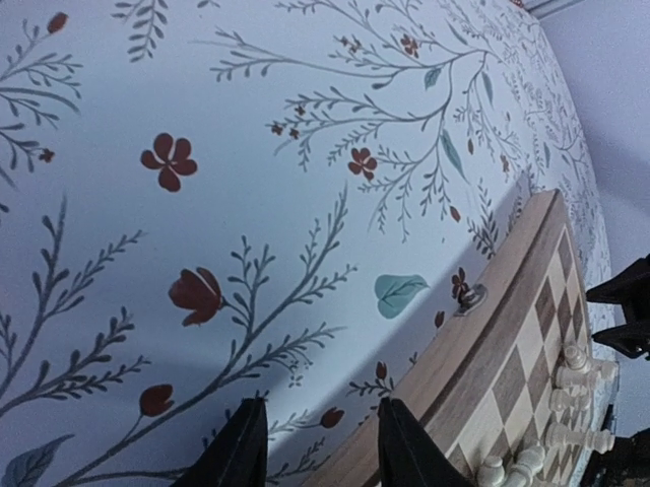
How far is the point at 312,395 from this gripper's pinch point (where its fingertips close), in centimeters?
1.7

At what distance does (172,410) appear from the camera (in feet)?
0.27

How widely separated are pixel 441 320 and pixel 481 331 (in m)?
0.02

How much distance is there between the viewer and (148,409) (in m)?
0.08

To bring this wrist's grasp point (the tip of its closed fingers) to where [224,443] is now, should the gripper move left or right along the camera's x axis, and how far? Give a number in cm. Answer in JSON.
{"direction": "left", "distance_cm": 2.3}

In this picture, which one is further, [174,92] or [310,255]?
[310,255]

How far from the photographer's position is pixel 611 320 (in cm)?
45.5

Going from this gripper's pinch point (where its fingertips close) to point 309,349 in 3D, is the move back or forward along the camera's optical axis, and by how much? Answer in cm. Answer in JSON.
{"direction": "forward", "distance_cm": 1.8}

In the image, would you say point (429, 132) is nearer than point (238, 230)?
No

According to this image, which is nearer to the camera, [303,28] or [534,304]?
[303,28]

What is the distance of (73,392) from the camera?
0.07m

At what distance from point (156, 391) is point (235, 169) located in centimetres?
7.0

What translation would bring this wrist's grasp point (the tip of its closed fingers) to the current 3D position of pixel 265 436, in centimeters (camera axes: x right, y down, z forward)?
(-1.8, 0.9, 0.0)

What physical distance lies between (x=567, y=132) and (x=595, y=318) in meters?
0.25

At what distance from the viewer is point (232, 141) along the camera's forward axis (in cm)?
10.4

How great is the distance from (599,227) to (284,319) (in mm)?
545

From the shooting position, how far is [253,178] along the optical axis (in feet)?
0.35

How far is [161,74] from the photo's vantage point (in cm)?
9.2

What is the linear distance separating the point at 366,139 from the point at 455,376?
10.2 centimetres

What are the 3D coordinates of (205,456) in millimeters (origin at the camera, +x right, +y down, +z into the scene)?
(-25, 48, 63)

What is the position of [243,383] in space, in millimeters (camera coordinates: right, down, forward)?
(-24, 44, 97)

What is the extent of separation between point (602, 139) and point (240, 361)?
0.66 metres

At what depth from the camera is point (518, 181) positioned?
0.23 meters

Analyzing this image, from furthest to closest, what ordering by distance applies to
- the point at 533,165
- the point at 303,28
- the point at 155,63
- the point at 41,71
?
the point at 533,165 > the point at 303,28 > the point at 155,63 > the point at 41,71

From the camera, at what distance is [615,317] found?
1.592 ft

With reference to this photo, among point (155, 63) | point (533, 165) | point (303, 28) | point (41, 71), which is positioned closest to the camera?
point (41, 71)

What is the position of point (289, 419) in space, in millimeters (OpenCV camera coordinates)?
(-11, 60, 104)
